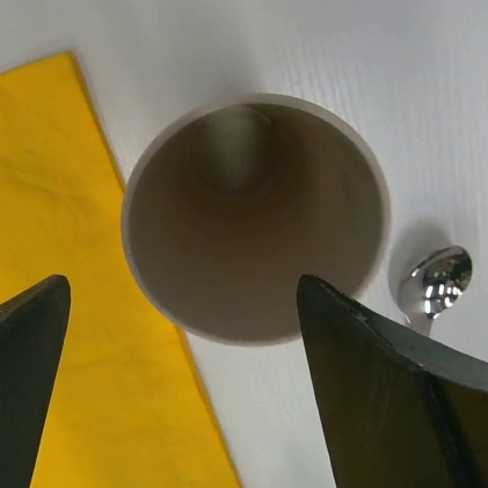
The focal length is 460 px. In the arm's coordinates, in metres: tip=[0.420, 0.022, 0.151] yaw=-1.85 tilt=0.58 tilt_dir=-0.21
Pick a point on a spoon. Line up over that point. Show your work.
Spoon: at (437, 282)
Going straight down, the gripper lands at: (192, 205)
Error right in the image ≈ 0.145 m
Error up in the image ≈ -0.049 m
Image right, in the arm's axes = (cos(yaw), sin(yaw)) = (cos(-1.85), sin(-1.85)) = (-0.276, -0.961)
Image up, in the arm's axes = (-sin(yaw), cos(yaw)) = (0.961, -0.276)
Move = error right × image right + error up × image up = 0.145 × (-0.276, -0.961) + (-0.049) × (0.961, -0.276) = (-0.087, -0.126) m
Target = tip + move = (0.420, 0.022) + (-0.087, -0.126) = (0.333, -0.104) m
Length of the move = √((-0.087)² + (-0.126)²) = 0.153 m
Lined up before moving (within 0.02 m)? 0.153 ≥ 0.02, so no
